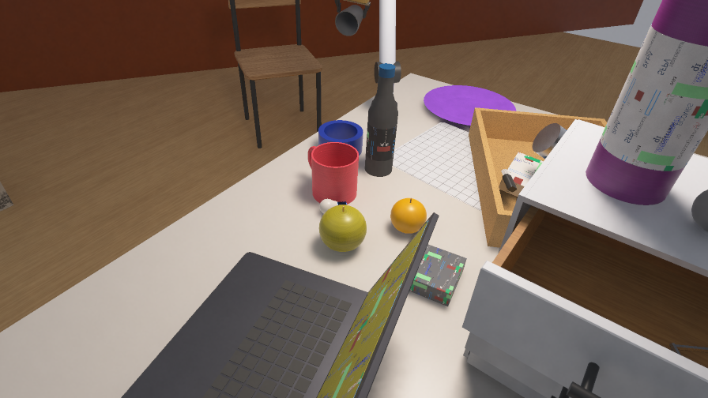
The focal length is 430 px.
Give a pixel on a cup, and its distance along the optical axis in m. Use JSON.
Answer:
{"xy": [348, 20], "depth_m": 1.553}

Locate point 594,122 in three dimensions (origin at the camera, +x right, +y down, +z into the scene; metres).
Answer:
(0.561, -0.178, 1.005)

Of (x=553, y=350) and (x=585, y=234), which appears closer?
(x=553, y=350)

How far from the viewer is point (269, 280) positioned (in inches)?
26.36

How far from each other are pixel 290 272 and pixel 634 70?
20.35 inches

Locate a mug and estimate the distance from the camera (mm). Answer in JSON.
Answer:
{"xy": [334, 178], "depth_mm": 794}

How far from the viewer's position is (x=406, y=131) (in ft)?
3.55

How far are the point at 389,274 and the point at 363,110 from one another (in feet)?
2.25

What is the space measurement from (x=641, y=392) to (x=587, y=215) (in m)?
0.15

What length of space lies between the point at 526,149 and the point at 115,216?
6.193 ft

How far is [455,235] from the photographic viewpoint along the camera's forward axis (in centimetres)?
78.4

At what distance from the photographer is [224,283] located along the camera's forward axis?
661mm

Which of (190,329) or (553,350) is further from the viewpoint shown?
(190,329)

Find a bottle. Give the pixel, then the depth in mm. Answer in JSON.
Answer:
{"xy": [382, 125], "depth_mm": 845}

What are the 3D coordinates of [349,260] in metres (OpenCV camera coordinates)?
(-0.007, 0.103, 0.727)

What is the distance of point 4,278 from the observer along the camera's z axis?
5.756ft

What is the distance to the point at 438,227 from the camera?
0.80 m

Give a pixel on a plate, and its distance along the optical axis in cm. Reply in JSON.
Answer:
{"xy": [463, 102], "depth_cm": 121.6}

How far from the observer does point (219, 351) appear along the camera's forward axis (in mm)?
571

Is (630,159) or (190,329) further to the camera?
(190,329)

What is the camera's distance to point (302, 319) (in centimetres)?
61.6
